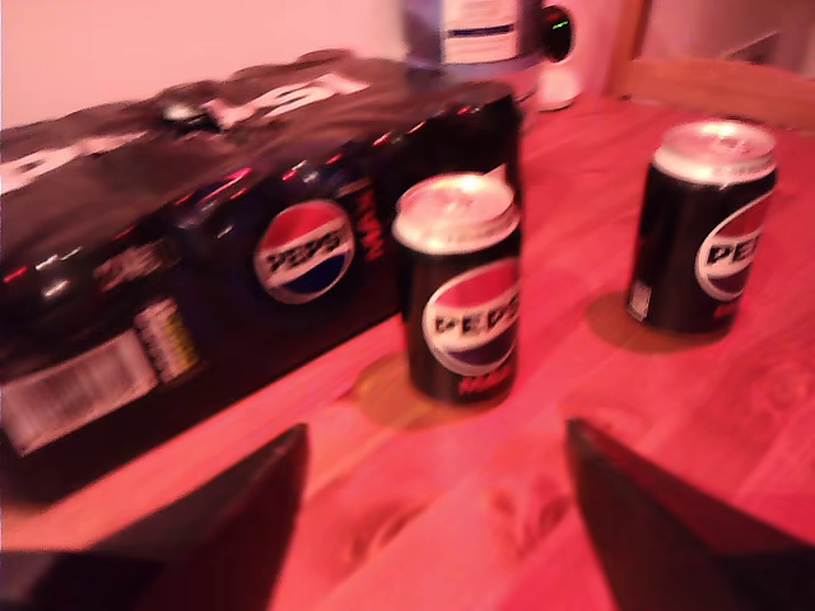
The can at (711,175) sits 295 mm from the camera.
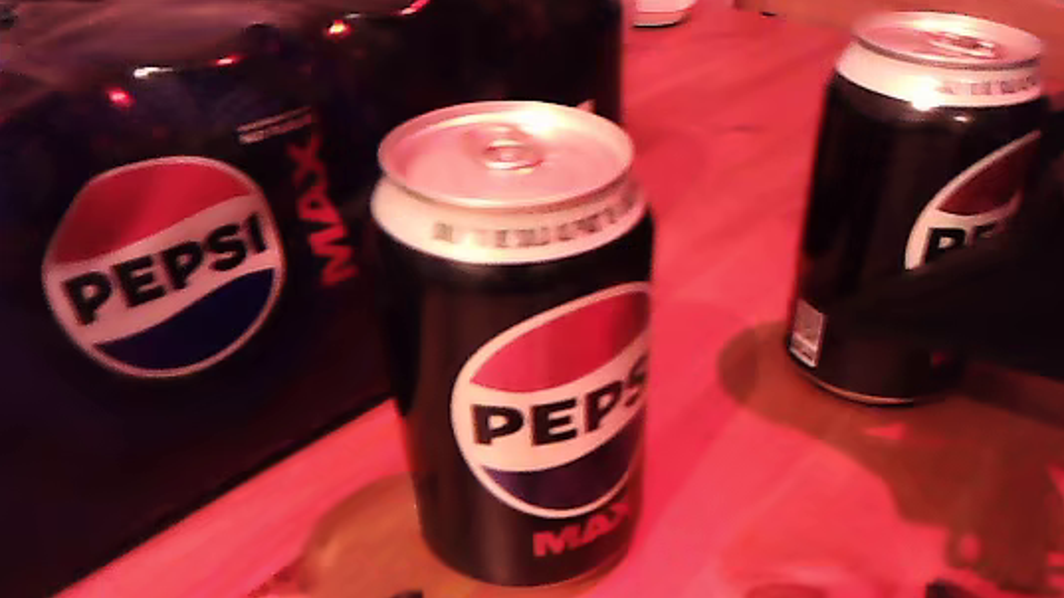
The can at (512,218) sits 179 mm from the camera.
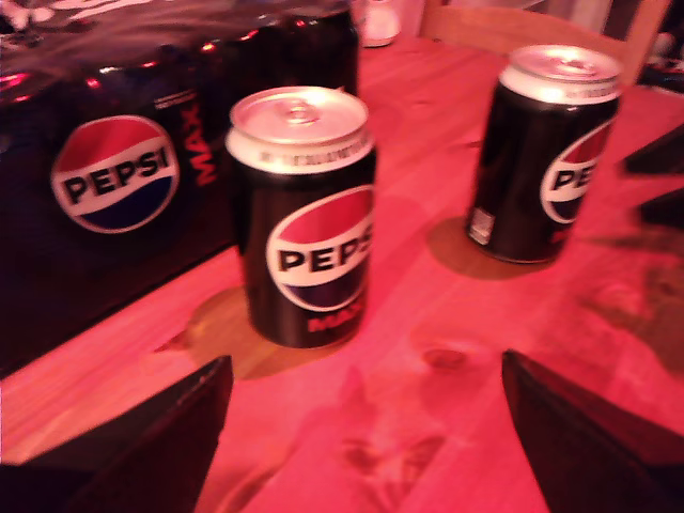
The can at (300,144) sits 178 mm from the camera.
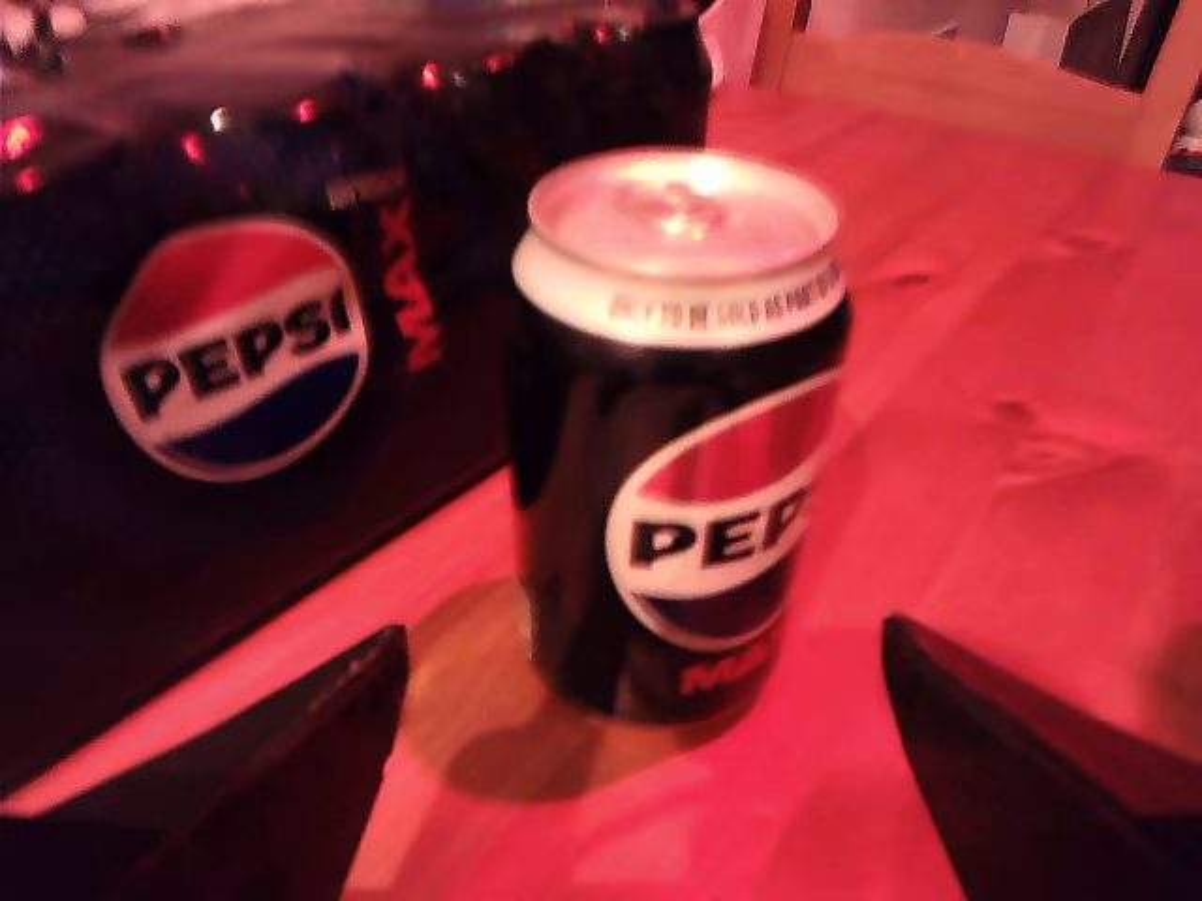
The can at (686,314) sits 132 mm from the camera.
